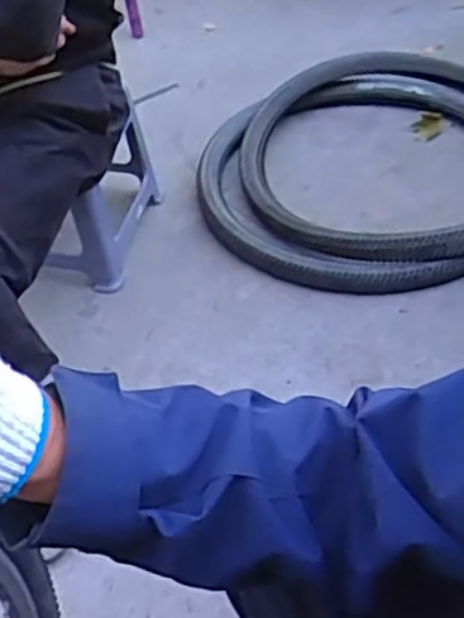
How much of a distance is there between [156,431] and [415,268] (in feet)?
3.253

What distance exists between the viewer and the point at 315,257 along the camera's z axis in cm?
136.3

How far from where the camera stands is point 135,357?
1.294 metres

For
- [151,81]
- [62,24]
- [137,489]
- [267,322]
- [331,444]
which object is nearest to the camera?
[137,489]

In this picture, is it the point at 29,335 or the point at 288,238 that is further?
the point at 288,238

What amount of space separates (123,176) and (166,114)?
11.29 inches

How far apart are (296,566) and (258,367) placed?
2.708 feet

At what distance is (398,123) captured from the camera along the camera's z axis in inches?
64.56

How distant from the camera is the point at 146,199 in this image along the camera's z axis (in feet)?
4.966

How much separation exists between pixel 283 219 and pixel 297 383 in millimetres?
353

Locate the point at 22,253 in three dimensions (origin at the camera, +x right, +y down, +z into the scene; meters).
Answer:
(-0.294, -0.078, 1.125)

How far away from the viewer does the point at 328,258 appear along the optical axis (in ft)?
4.439

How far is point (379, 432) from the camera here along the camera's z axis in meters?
0.414

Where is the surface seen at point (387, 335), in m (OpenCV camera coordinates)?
(0.243, 0.042, 1.265)

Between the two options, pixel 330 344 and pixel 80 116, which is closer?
pixel 80 116

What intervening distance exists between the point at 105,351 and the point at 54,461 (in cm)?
95.0

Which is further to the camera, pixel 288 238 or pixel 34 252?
pixel 288 238

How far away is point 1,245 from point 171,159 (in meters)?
0.585

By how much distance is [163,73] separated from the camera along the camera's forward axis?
6.198 ft

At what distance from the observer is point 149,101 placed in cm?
178.9

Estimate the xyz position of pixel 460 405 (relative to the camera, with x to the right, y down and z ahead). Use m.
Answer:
(0.113, 0.047, 0.400)

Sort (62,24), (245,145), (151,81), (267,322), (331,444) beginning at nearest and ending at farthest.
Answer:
(331,444) < (62,24) < (267,322) < (245,145) < (151,81)

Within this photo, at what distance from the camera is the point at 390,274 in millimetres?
1325
